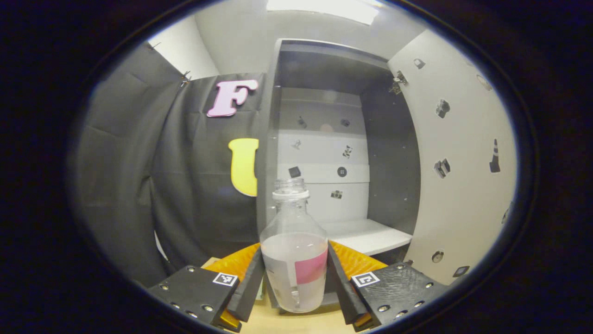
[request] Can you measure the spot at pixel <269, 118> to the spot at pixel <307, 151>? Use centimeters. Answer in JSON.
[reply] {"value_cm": 32.9}
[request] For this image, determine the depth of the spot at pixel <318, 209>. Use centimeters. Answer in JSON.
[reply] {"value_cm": 52.4}
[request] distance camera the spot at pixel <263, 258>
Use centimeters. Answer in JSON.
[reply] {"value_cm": 10.5}
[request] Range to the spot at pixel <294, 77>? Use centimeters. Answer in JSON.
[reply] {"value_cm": 47.8}
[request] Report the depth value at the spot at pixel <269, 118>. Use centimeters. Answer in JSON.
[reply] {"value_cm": 23.7}
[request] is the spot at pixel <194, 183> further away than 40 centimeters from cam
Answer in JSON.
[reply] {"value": true}
